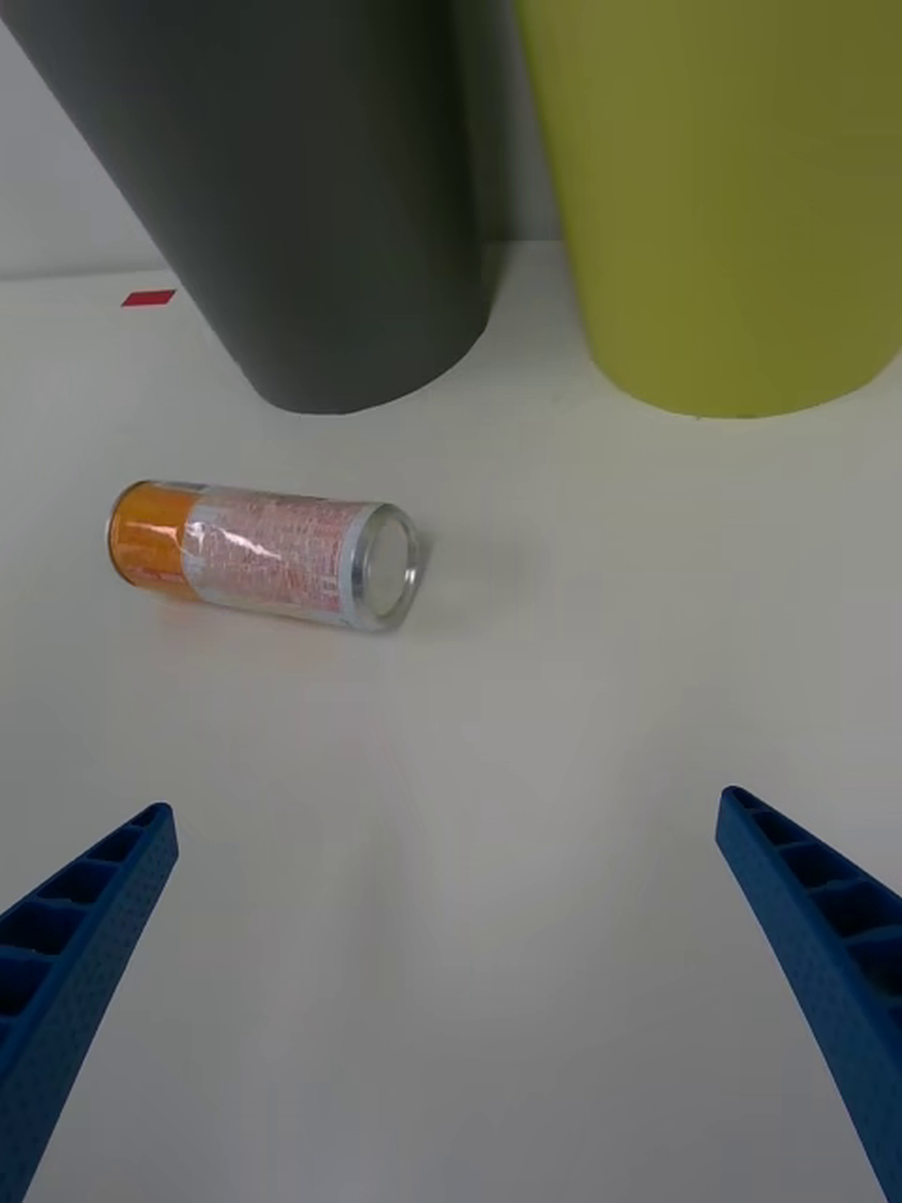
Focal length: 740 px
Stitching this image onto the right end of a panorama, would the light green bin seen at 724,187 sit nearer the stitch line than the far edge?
no
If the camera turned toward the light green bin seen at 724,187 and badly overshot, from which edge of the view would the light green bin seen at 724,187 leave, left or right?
left
